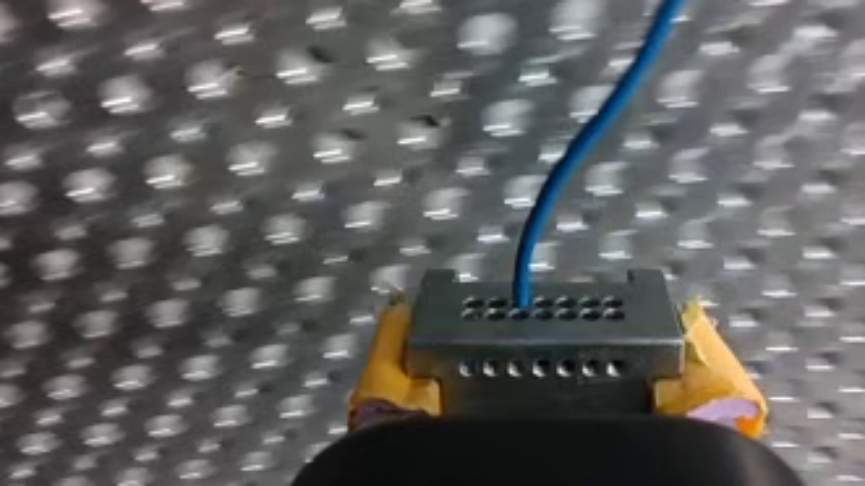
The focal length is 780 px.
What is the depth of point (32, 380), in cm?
22.0
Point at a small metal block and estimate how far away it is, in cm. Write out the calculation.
Pixel: (565, 356)
Edges: (408, 344), (680, 341)
Apparent size = √((680 − 408)² + (344 − 341)²) = 272 px
Actual size ≈ 4.1 cm
Distance = focal length × actual size ÷ apparent size = 780 × 4.1 ÷ 272 = 11.8 cm
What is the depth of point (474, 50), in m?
0.17
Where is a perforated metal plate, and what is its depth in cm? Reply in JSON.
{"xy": [296, 69], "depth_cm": 17.1}
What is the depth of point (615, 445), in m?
0.08
